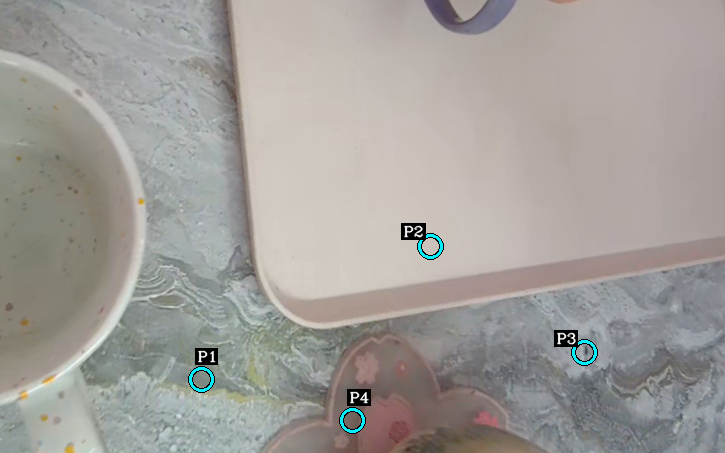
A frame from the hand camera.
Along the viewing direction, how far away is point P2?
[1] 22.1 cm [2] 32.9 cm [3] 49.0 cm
2

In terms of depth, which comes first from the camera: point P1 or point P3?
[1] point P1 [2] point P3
1

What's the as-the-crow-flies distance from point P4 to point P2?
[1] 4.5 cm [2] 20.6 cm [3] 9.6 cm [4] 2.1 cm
3

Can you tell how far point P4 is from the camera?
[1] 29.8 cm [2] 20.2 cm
1

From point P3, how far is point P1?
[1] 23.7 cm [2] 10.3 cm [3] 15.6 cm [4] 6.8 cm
1

